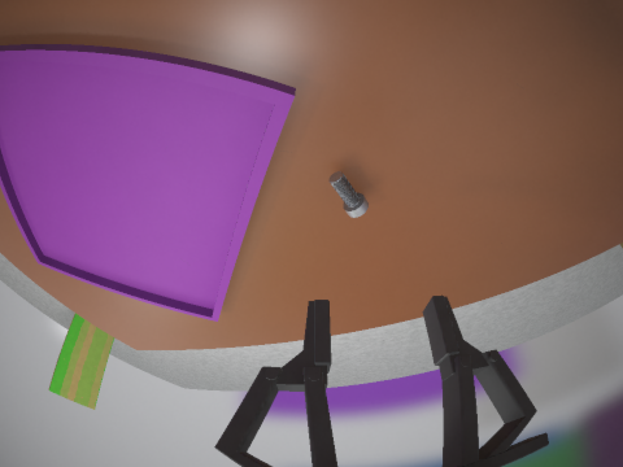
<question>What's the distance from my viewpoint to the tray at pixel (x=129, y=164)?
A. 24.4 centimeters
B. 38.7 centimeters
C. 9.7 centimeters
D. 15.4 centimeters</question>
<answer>D</answer>
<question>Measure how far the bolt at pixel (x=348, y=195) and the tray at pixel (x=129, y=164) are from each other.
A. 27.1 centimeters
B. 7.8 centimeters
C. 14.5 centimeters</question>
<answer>C</answer>
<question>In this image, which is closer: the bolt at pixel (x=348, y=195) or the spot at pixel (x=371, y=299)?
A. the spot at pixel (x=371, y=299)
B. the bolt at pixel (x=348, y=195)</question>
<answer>B</answer>
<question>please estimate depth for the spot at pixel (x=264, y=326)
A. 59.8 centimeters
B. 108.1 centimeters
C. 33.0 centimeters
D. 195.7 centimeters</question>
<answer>C</answer>
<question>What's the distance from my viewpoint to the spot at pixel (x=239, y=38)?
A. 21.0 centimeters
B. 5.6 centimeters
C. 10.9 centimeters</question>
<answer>C</answer>
